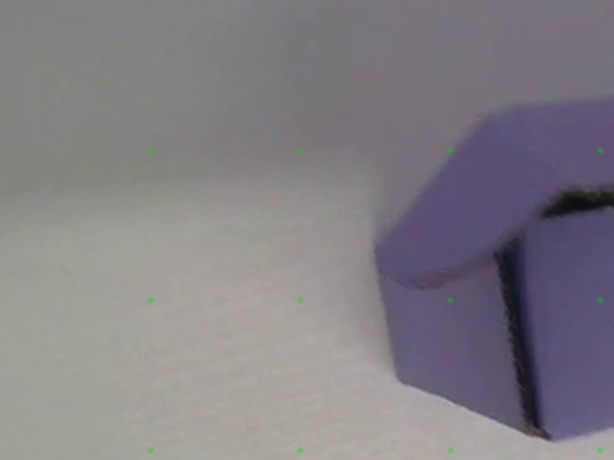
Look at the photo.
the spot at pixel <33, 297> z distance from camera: 22.6 cm
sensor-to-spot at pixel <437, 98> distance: 24.7 cm
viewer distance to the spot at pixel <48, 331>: 22.7 cm
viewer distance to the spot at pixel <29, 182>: 22.8 cm
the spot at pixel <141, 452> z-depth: 22.8 cm
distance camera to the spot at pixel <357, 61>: 24.4 cm
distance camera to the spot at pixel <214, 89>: 23.7 cm
